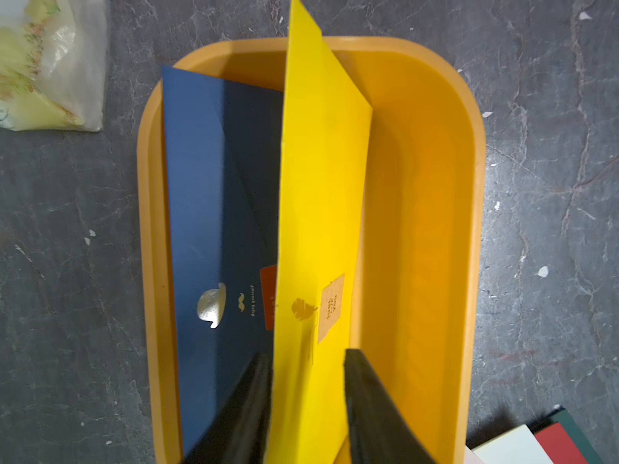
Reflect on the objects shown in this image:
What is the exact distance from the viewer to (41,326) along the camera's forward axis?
0.210m

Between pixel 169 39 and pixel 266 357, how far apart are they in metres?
0.207

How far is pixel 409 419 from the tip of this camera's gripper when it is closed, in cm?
9.8

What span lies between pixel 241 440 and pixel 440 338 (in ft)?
0.337

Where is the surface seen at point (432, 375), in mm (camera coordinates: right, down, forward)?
(61, 67, 133)

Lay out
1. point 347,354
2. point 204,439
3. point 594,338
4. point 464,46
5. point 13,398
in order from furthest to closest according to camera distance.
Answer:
1. point 13,398
2. point 594,338
3. point 464,46
4. point 347,354
5. point 204,439

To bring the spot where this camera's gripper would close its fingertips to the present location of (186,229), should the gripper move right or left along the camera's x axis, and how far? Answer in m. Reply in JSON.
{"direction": "left", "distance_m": 0.052}

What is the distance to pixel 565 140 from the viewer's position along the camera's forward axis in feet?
0.575

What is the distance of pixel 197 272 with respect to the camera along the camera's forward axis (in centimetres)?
11.6

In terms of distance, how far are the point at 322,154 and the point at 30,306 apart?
27.1 cm

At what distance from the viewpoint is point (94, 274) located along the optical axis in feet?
0.664

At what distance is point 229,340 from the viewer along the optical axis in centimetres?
12.4

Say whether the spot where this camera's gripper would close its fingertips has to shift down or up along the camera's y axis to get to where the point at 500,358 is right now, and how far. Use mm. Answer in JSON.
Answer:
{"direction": "down", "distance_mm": 40}

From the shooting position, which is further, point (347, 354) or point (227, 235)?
point (227, 235)

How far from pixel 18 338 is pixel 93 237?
0.107 metres

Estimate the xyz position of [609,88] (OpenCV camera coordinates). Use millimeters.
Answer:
(197, -89, 170)

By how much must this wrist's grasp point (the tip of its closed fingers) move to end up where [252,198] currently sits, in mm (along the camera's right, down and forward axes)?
(-26, -62, 27)

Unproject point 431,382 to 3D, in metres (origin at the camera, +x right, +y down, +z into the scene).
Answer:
(0.061, 0.071, 0.135)

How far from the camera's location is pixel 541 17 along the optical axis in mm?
166

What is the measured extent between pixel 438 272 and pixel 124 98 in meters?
0.232

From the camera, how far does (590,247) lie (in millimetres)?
184

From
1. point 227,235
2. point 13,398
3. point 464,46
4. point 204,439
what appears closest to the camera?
point 204,439

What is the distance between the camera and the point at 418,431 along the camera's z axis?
145 mm

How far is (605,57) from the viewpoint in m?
0.167

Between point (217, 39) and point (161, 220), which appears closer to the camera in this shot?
point (161, 220)

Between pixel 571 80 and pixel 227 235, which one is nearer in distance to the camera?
pixel 227 235
